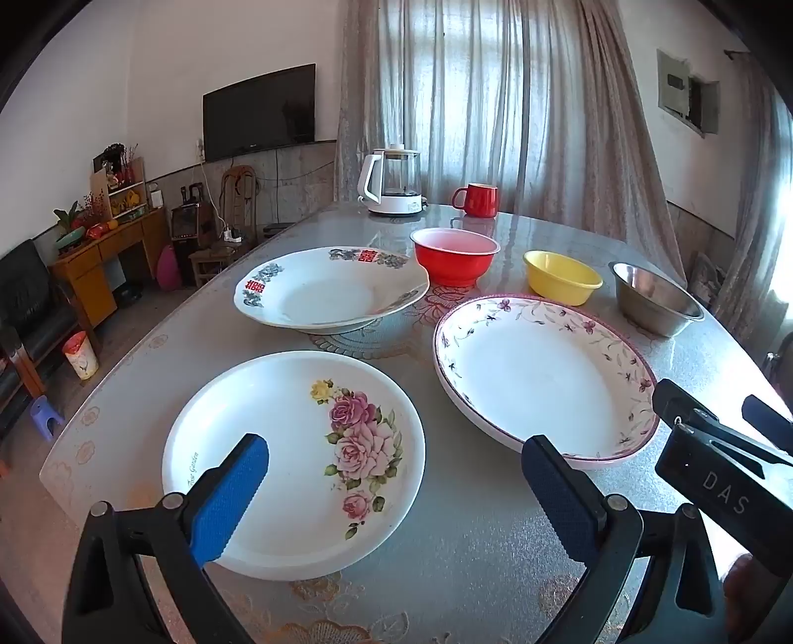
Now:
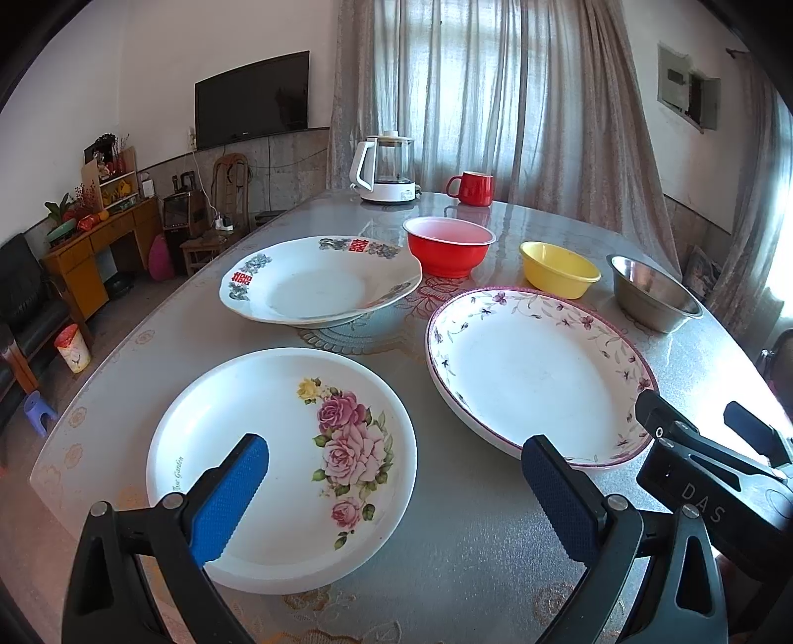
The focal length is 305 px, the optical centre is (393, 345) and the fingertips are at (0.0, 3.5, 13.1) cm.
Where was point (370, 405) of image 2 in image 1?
[381, 405]
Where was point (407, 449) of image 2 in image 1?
[415, 445]
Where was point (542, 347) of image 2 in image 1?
[545, 350]
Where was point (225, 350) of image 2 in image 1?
[239, 354]
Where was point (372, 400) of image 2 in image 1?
[382, 399]
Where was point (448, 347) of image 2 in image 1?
[455, 351]
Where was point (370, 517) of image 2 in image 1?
[380, 509]
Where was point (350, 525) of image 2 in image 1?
[361, 517]
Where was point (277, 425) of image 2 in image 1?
[289, 424]
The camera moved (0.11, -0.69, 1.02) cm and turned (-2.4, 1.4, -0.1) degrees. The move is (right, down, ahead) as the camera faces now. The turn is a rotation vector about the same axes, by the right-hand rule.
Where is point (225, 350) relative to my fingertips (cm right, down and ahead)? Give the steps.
In image 1: (239, 354)
Lens distortion: too large to triangulate
Depth ~ 23.9 cm
Right of the camera ~ -14.8 cm
Down from the camera ~ 0.5 cm
Offset = (right, down, depth) - fingertips = (-14.8, 0.5, 23.9) - (0.0, 3.5, 13.1) = (-14.8, -3.0, 10.8) cm
Between the fingers? no
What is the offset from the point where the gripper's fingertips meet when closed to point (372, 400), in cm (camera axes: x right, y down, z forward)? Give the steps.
In image 1: (382, 399)
Lens distortion: small
Without the rotation = (382, 399) rotated by (2.4, -1.4, 0.1) degrees = (375, 386)
Shift in y = 386 - 400 = -14 px
Pixels from centre = 386 - 345 = 41 px
Depth = (focal length * move down - pixels from centre * move ahead) / shift = (305 * (-0.69) - 41 * 1.02) / (-14) = (-210.45 - 41.82) / (-14) = -252.27 / (-14) = 18.0 cm
Right of the camera = (x - centre x) * depth / focal length = (372 - 393) * 18.0 / 305 = -1.2 cm
Down from the camera = (y - centre y) * depth / focal length = (400 - 345) * 18.0 / 305 = 3.2 cm
Offset = (right, down, depth) - fingertips = (-1.2, 3.2, 18.0) - (0.0, 3.5, 13.1) = (-1.2, -0.3, 4.9) cm
Between the fingers? no
